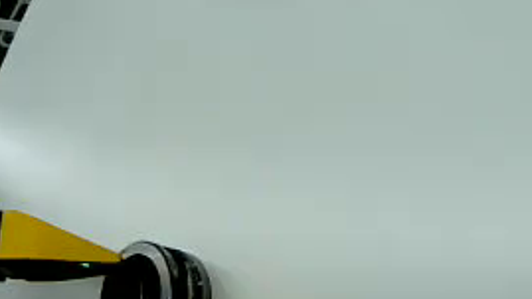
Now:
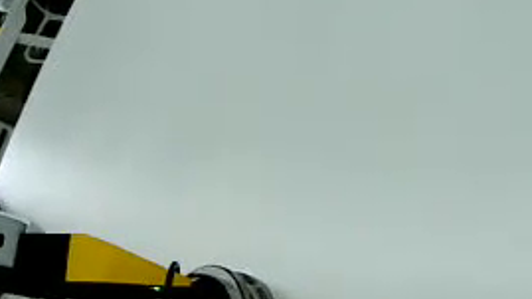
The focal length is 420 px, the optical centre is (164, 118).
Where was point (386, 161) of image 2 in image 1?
[321, 130]
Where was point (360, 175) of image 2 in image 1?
[295, 145]
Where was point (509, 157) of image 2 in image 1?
[455, 124]
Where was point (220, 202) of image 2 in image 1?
[159, 177]
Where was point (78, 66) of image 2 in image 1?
[40, 50]
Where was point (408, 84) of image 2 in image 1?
[347, 48]
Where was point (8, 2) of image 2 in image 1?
out of view
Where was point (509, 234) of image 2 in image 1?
[455, 209]
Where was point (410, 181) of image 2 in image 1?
[346, 150]
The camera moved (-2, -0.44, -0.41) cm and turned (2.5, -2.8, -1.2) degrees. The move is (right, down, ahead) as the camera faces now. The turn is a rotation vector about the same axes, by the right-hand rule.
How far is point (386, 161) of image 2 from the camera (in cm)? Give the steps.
Match in image 1: (321, 130)
Lens distortion: too large to triangulate
Depth by eye ~ 13.1 cm
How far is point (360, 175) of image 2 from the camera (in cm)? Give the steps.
Match in image 1: (295, 145)
Lens distortion: too large to triangulate
Depth by eye ~ 13.7 cm
